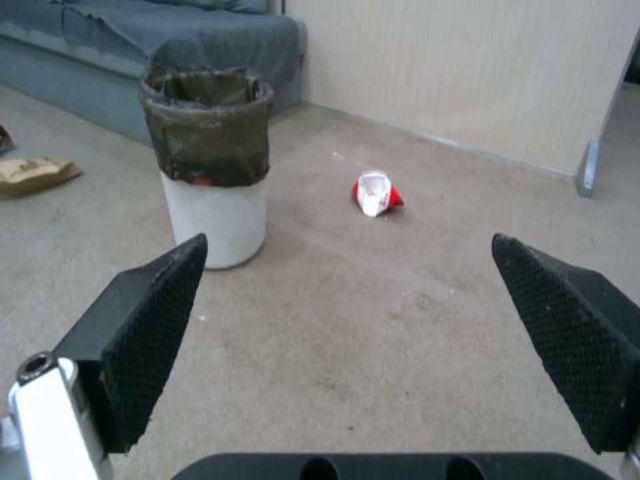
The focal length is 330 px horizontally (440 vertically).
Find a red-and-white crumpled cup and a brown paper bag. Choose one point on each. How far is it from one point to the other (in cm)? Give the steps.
Red-and-white crumpled cup: pixel (375, 193), depth ~ 86.5 cm
Brown paper bag: pixel (33, 174), depth ~ 81.6 cm
Gap in the image plane ~ 87.0 cm
Depth gap = 86.5 - 81.6 = 4.9 cm
Total distance = sqrt(gap in the image plane**2 + depth gap**2) = sqrt(87.0**2 + 4.9**2) = 87.1 cm
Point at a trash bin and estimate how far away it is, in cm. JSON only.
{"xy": [210, 163], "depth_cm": 52.8}
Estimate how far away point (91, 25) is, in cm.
100.1
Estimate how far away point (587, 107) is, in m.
1.13
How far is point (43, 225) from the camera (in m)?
0.73
